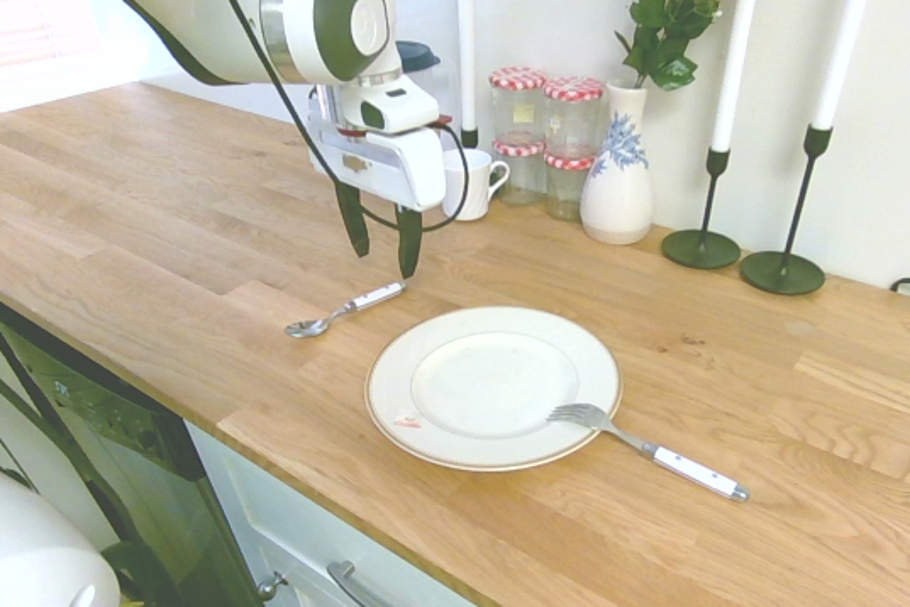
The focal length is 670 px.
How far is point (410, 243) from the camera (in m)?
0.741
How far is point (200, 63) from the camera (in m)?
0.567
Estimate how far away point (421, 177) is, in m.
0.658
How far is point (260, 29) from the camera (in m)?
0.534
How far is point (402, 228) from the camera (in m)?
0.722
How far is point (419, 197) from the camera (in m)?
0.667
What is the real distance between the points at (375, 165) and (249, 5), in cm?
19.2
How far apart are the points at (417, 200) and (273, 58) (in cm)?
18.0
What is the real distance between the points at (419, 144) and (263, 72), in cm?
15.0
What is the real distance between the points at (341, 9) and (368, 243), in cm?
31.9
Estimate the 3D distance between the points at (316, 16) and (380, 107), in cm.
11.5
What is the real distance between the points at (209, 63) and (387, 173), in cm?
18.4
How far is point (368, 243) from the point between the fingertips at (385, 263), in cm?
4.2
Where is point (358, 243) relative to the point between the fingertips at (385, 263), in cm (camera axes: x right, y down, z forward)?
-3.4, -2.6, 0.8
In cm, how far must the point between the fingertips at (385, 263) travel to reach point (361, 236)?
4.6
